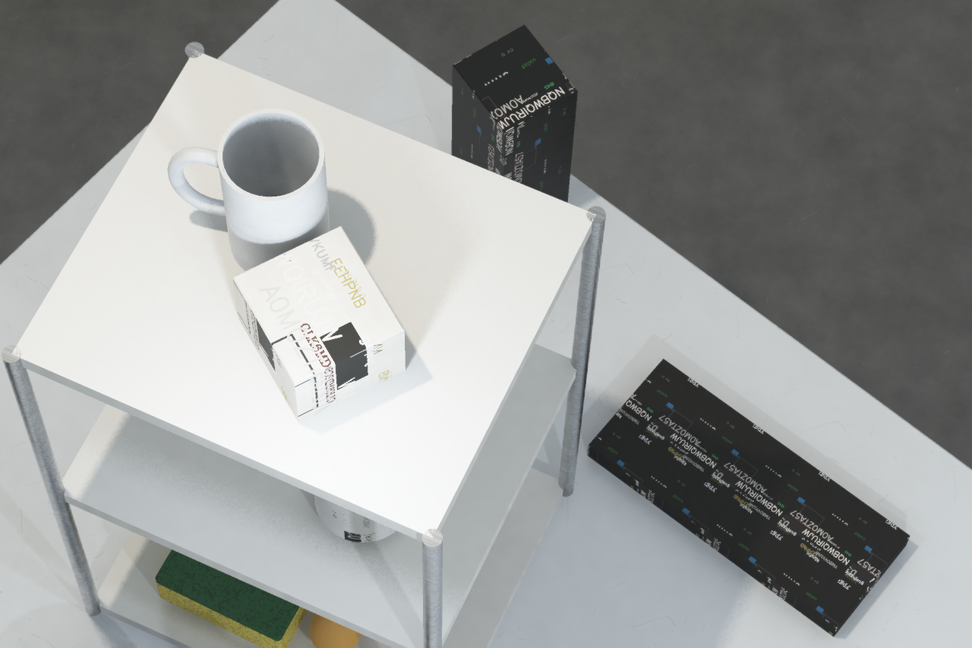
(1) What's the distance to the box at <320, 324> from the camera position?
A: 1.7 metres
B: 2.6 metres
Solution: A
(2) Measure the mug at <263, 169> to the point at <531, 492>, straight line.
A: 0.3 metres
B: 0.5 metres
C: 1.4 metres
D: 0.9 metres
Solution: B
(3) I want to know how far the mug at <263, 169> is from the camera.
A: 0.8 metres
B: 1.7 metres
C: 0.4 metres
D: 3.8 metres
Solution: B
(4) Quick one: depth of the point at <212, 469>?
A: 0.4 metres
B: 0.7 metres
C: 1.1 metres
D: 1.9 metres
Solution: D
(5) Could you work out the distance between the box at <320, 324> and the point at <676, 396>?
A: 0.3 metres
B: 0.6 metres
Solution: B
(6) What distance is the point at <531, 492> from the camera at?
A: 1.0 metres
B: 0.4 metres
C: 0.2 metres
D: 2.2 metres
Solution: D
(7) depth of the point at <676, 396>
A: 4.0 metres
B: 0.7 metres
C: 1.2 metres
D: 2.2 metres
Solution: D
